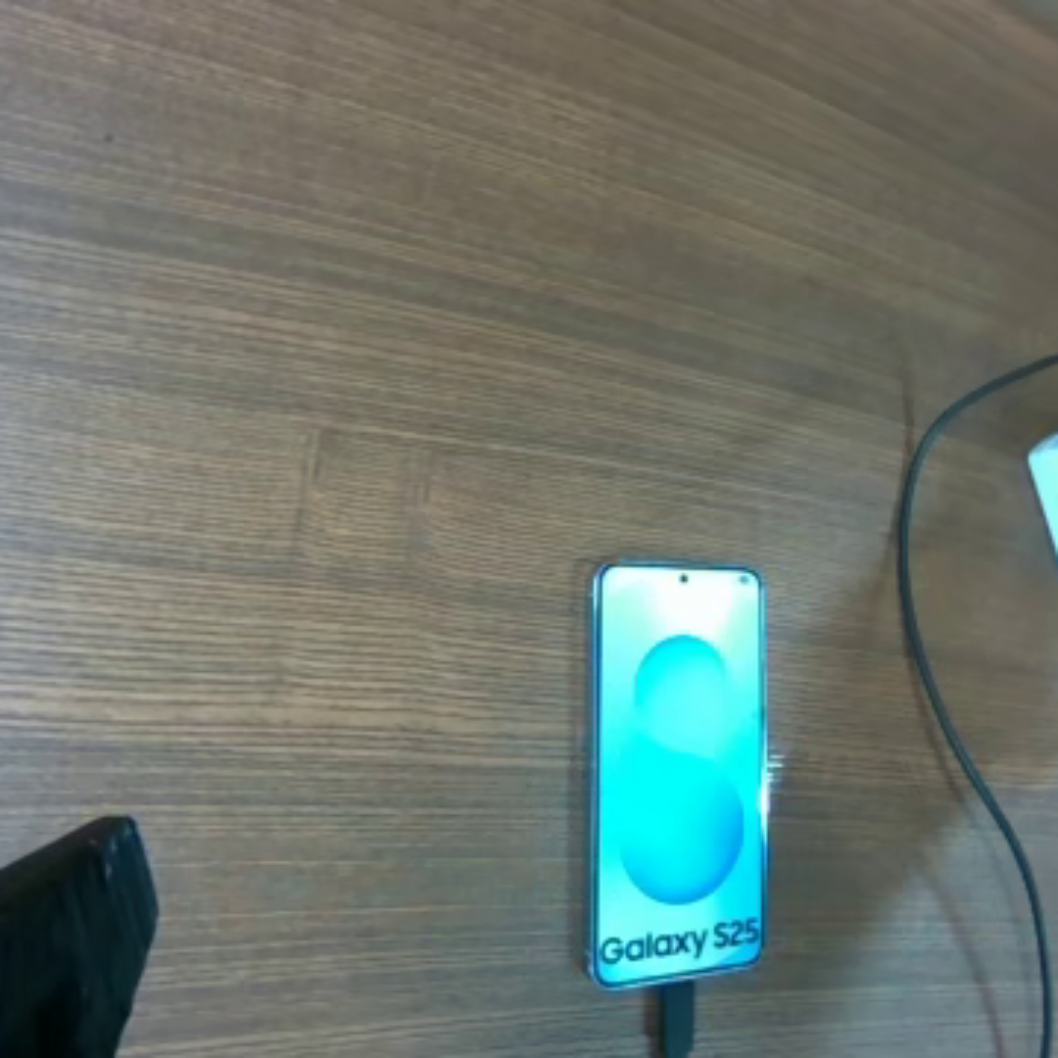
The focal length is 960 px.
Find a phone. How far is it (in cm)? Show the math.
Position in the image: (683, 794)
Opposite edges: (677, 565), (677, 977)
Size in pixels = 977 − 565 = 412 px
True size ≈ 14.5 cm
Depth = focal length × true size / size in pixels = 960 × 14.5 / 412 = 33.8 cm
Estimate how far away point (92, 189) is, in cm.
28.4
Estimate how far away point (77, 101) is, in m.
0.28
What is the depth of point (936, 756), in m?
0.41
